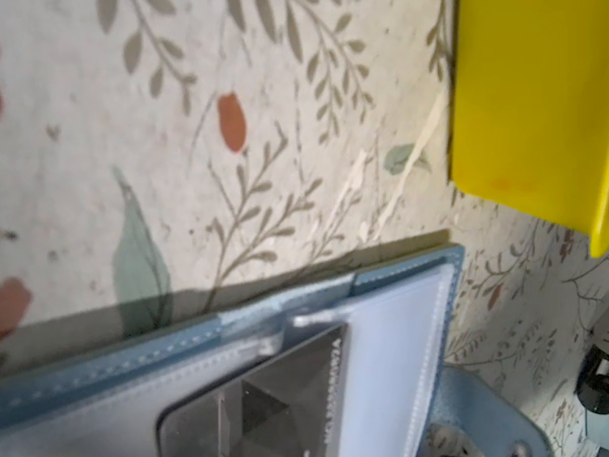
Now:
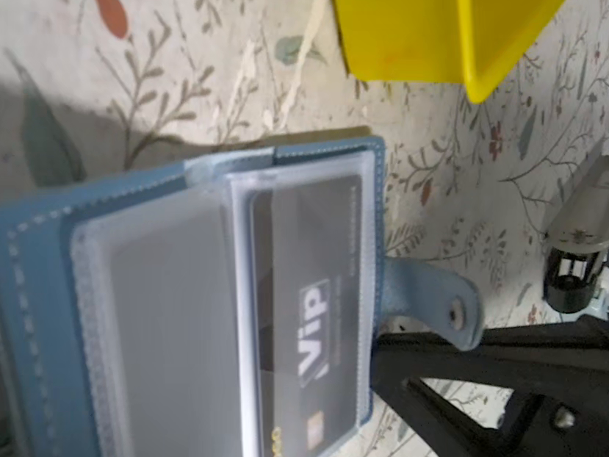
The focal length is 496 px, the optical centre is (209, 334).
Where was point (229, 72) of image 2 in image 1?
[336, 184]
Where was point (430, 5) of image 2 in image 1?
[570, 151]
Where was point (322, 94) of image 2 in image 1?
[420, 203]
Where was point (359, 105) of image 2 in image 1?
[452, 213]
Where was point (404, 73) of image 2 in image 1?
[518, 203]
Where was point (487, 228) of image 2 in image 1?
[541, 328]
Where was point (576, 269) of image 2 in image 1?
out of view
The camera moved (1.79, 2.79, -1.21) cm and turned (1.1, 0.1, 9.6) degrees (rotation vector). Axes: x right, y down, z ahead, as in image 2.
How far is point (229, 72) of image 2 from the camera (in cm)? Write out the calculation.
Match in image 1: (336, 184)
Lens distortion: small, but non-square pixels can throw off triangulation
Depth ≈ 12.4 cm
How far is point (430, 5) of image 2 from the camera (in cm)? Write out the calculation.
Match in image 1: (570, 151)
Lens distortion: small, but non-square pixels can throw off triangulation
Depth ≈ 12.4 cm
